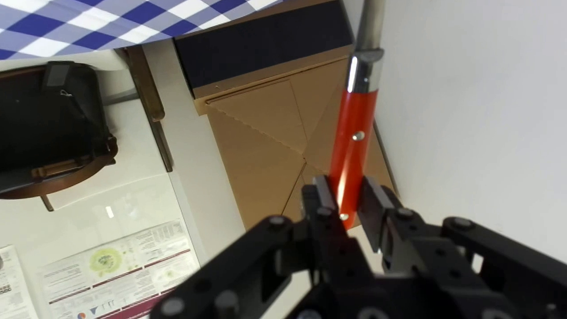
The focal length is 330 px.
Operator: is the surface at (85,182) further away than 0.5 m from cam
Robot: Yes
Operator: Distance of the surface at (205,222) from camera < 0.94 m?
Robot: No
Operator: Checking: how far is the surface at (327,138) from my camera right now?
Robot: 1.10 m
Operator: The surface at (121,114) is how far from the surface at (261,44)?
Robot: 0.62 m
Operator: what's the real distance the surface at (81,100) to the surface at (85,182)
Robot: 0.37 m
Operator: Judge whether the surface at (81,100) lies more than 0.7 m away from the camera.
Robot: Yes
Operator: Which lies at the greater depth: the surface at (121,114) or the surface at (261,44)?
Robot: The surface at (121,114)
